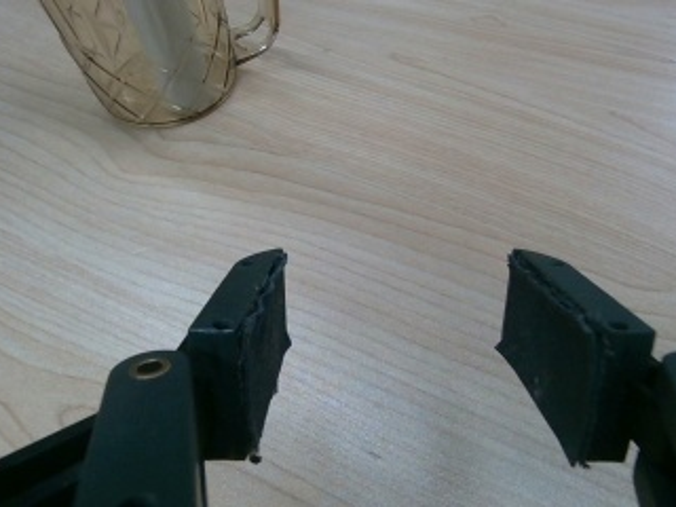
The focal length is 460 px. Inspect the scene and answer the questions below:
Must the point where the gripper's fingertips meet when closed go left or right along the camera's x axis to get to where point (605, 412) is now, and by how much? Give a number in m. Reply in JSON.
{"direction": "right", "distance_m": 0.029}

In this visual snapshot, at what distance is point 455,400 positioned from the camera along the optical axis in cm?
14.6

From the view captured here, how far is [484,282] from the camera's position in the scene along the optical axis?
0.554 feet

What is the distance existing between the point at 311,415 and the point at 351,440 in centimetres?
1.5

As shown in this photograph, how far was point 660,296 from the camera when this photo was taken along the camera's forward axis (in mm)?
161

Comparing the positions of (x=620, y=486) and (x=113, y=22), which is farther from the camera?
(x=113, y=22)

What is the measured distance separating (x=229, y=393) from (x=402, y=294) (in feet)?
0.341

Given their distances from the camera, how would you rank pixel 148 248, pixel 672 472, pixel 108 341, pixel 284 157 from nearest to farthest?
1. pixel 672 472
2. pixel 108 341
3. pixel 148 248
4. pixel 284 157

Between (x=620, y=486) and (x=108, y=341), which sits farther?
(x=108, y=341)

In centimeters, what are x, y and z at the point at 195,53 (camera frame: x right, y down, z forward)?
(-6.5, -9.1, 21.1)

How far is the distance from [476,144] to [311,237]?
3.54 inches

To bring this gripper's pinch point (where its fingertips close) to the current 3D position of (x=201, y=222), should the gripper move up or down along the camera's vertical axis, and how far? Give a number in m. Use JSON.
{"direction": "up", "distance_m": 0.019}

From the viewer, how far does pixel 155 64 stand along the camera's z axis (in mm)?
205

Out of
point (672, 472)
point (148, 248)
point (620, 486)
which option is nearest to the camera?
point (672, 472)

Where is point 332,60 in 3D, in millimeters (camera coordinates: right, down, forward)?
(-3, -106, 252)

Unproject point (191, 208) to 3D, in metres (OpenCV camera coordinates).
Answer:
(-0.062, -0.019, 0.197)

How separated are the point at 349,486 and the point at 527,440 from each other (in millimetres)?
55

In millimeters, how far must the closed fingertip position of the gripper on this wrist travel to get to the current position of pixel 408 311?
55

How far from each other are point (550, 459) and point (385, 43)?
0.223 metres

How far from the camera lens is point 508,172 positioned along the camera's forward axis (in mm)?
199

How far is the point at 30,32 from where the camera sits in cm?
28.2

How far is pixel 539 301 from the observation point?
8.6 centimetres

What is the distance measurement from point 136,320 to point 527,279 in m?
0.136

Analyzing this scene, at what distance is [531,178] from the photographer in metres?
0.196

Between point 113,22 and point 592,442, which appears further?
point 113,22

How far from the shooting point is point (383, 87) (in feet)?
0.777

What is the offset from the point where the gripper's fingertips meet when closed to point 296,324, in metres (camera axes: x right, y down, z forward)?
(-0.028, 0.019, 0.052)
